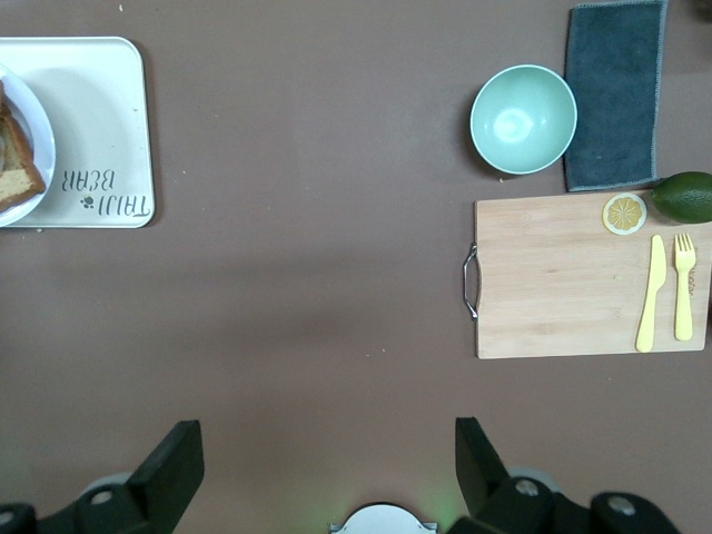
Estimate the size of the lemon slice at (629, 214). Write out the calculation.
True size ≈ 5.9 cm
Opposite edges: (603, 214), (646, 214)
Apparent size = 646 − 603 = 43 px
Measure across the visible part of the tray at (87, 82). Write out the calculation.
True size ≈ 26.5 cm
Opposite edges: (71, 38), (83, 226)
Apparent size = √((83 − 71)² + (226 − 38)²) = 188 px
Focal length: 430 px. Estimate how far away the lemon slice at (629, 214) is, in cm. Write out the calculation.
Distance from the camera = focal length × true size / apparent size = 430 × 5.9 / 43 = 59.0 cm
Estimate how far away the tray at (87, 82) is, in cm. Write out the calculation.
Distance from the camera = focal length × true size / apparent size = 430 × 26.5 / 188 = 60.6 cm
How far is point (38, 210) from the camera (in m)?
0.649
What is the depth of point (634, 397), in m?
0.651
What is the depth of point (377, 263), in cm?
63.7
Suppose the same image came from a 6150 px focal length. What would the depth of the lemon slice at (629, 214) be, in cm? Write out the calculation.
Distance from the camera = focal length × true size / apparent size = 6150 × 5.9 / 43 = 843.8 cm
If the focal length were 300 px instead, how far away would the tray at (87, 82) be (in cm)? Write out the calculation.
Distance from the camera = focal length × true size / apparent size = 300 × 26.5 / 188 = 42.3 cm
